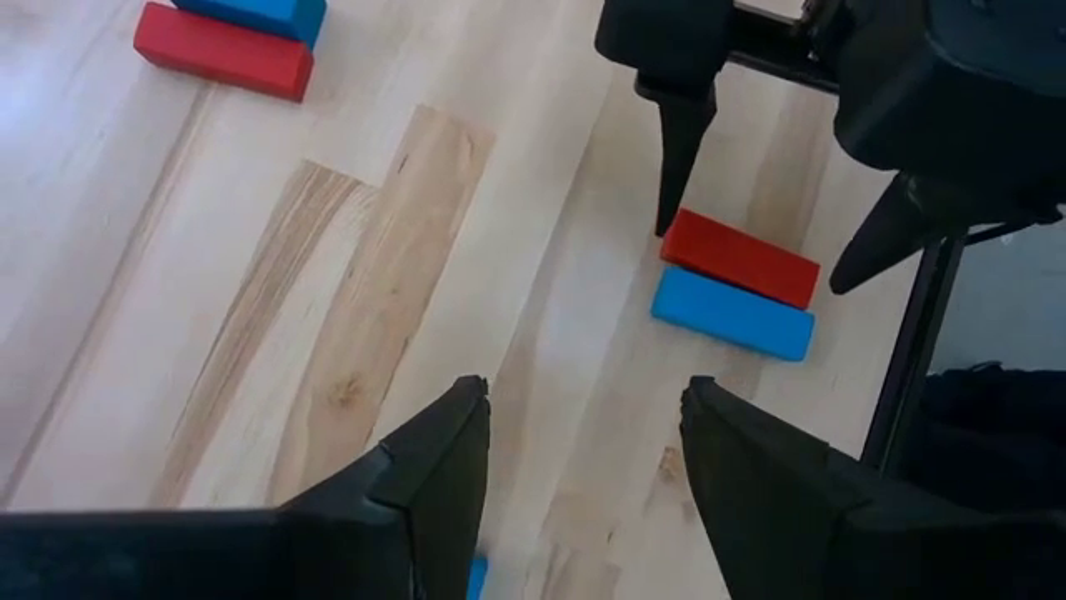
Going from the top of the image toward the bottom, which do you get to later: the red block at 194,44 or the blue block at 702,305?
the blue block
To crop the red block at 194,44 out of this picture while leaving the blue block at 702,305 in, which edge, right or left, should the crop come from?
left
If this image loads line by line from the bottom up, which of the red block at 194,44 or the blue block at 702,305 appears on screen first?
the blue block
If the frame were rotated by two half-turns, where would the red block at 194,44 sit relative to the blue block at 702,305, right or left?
left
